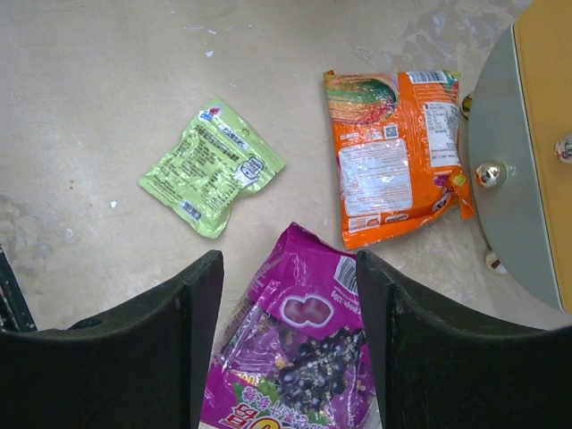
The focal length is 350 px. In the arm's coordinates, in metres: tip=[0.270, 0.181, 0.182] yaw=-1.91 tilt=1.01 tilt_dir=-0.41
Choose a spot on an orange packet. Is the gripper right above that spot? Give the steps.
Orange packet: pixel (394, 121)
Where the gripper would land: (273, 258)
Offset right in the image ≈ 0.107 m
Offset up in the image ≈ 0.120 m
Image right, in the arm's axes = (cos(yaw), sin(yaw)) = (cos(-1.91), sin(-1.91)) = (-0.333, -0.943)
Image up, in the arm's axes = (-sin(yaw), cos(yaw)) = (0.943, -0.333)
Move = offset right × image right + offset up × image up = 0.107 × (-0.333, -0.943) + 0.120 × (0.943, -0.333) = (0.078, -0.141) m
Target = tip + move = (0.270, 0.181) + (0.078, -0.141) = (0.348, 0.040) m
Distance to move = √(0.078² + (-0.141)²) = 0.161 m
Lined up (within 0.02 m)? 0.161 ≥ 0.02, so no
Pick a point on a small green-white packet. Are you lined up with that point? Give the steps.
Small green-white packet: pixel (221, 163)
Where the gripper would land: (273, 258)
Offset right in the image ≈ -0.044 m
Offset up in the image ≈ 0.083 m
Image right, in the arm's axes = (cos(yaw), sin(yaw)) = (cos(-1.91), sin(-1.91)) = (-0.333, -0.943)
Image up, in the arm's axes = (-sin(yaw), cos(yaw)) = (0.943, -0.333)
Move = offset right × image right + offset up × image up = -0.044 × (-0.333, -0.943) + 0.083 × (0.943, -0.333) = (0.093, 0.014) m
Target = tip + move = (0.270, 0.181) + (0.093, 0.014) = (0.363, 0.195) m
Distance to move = √(0.093² + 0.014²) = 0.094 m
Lined up (within 0.02 m)? 0.094 ≥ 0.02, so no
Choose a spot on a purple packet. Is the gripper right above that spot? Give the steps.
Purple packet: pixel (290, 364)
Where the gripper would land: (273, 258)
Offset right in the image ≈ 0.012 m
Offset up in the image ≈ -0.077 m
Image right, in the arm's axes = (cos(yaw), sin(yaw)) = (cos(-1.91), sin(-1.91)) = (-0.333, -0.943)
Image up, in the arm's axes = (-sin(yaw), cos(yaw)) = (0.943, -0.333)
Move = offset right × image right + offset up × image up = 0.012 × (-0.333, -0.943) + (-0.077) × (0.943, -0.333) = (-0.077, 0.014) m
Target = tip + move = (0.270, 0.181) + (-0.077, 0.014) = (0.193, 0.195) m
Distance to move = √((-0.077)² + 0.014²) = 0.078 m
Lined up (within 0.02 m)? 0.078 ≥ 0.02, so no
